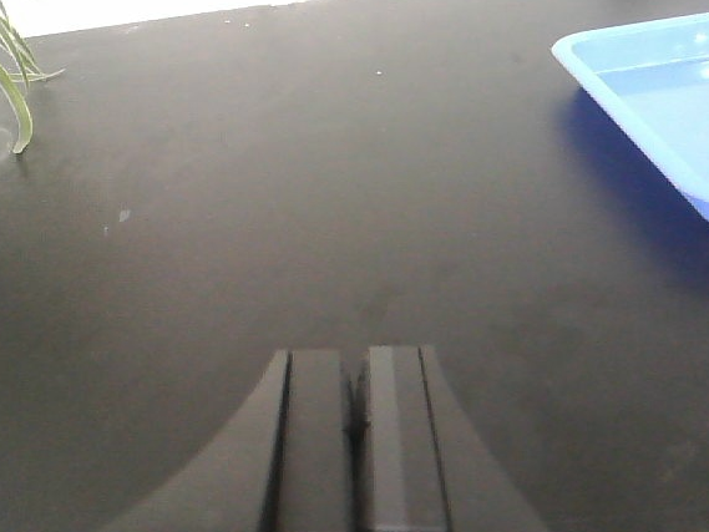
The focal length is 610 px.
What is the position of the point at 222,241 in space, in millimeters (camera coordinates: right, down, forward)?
(-83, -16, 384)

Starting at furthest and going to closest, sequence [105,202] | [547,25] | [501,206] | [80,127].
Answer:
[547,25], [80,127], [105,202], [501,206]

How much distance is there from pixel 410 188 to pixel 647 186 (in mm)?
141

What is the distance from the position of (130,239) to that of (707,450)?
33.3 cm

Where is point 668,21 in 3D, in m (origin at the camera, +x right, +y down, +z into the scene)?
(0.242, -0.189, 0.470)

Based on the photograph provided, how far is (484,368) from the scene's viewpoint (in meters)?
0.28

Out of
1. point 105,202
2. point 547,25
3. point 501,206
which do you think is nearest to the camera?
point 501,206

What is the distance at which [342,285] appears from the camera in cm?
33.4

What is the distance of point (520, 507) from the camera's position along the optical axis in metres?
0.07

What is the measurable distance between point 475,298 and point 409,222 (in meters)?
0.08

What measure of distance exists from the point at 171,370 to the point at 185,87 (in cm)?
38.4

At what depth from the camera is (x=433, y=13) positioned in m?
0.68

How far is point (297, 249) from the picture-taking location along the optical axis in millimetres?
366

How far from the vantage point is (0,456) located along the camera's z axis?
27.5 cm

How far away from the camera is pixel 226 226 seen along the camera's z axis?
398mm

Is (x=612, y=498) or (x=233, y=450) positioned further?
(x=612, y=498)

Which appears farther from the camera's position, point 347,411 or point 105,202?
point 105,202

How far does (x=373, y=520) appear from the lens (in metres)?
0.07

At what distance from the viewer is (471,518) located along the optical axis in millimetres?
71

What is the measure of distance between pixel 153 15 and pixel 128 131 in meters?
0.35

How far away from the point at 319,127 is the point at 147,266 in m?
0.19

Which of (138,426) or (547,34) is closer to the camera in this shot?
(138,426)

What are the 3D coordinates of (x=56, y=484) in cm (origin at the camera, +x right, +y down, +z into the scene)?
(-12.3, 9.0, 26.1)
